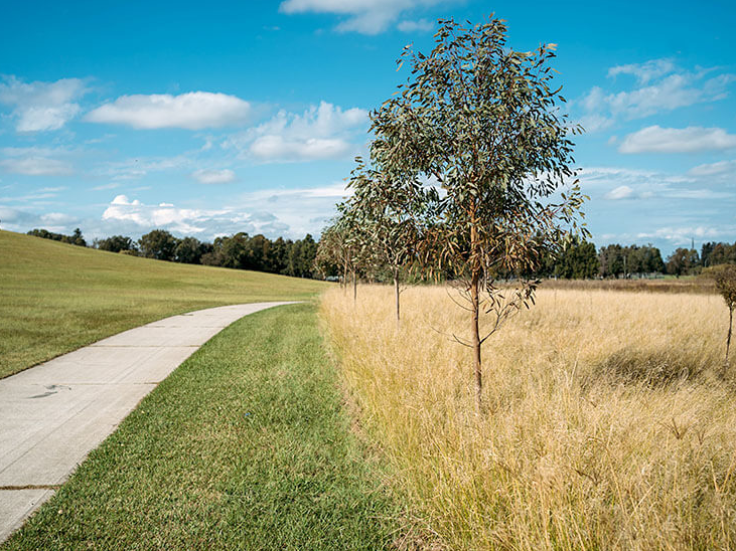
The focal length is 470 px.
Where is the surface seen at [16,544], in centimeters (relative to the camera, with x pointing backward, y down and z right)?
(-331, 190, -248)

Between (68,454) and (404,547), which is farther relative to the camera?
(68,454)

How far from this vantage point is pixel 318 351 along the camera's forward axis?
10.9 meters

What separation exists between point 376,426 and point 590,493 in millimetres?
3104

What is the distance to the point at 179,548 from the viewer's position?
131 inches

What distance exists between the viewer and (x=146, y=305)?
23.2 metres

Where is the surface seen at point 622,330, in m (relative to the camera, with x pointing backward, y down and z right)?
(-10.23, 1.19, 5.52)

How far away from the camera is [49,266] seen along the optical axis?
142 feet

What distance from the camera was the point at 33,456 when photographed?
16.0 feet

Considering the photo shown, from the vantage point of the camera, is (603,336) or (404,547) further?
(603,336)

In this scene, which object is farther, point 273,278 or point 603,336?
point 273,278

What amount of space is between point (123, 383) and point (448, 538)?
6666 millimetres

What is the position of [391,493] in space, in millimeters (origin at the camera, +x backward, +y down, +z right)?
(-4054, 1883, 200)

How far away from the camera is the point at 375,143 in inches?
214

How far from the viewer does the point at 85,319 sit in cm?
1666

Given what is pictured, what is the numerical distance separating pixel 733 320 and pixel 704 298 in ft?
22.2

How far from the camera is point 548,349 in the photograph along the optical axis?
790 cm

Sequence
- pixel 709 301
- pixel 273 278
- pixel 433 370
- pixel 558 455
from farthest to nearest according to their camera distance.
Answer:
pixel 273 278 > pixel 709 301 > pixel 433 370 > pixel 558 455

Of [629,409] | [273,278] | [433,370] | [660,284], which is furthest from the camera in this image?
[273,278]

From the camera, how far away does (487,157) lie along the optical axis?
487 centimetres

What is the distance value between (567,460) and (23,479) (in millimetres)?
4715

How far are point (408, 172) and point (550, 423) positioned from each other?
9.81 feet

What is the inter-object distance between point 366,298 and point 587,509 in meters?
16.3
